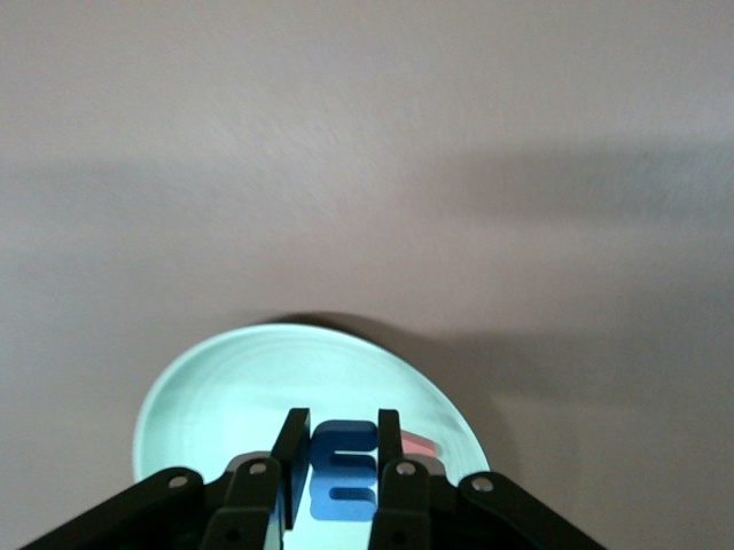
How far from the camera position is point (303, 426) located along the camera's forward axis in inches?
5.76

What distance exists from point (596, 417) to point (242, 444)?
196 millimetres

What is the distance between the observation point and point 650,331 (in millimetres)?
208

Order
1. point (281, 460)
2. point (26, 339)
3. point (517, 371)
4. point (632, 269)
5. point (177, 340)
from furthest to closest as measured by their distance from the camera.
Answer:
point (26, 339) > point (177, 340) > point (517, 371) > point (632, 269) > point (281, 460)

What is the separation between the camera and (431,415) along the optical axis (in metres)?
0.23

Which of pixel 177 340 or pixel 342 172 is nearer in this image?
pixel 342 172

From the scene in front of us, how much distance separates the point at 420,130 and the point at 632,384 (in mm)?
160

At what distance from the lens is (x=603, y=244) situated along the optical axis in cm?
20.3

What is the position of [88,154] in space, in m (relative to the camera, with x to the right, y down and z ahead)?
(-0.154, -0.069, 0.240)

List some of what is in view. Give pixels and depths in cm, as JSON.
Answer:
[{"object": "pale green plate", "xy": [229, 379], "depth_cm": 25.0}]

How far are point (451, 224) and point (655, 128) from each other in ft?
0.31

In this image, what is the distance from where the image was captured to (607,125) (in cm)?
19.2

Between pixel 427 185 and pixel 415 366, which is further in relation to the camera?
pixel 415 366

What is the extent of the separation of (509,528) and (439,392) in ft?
0.37

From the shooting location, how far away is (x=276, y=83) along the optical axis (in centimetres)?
21.4

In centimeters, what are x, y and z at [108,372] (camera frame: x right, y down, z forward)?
(-16.2, 5.7, 27.2)

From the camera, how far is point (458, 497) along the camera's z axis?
0.11 meters

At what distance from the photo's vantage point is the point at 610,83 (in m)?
0.19
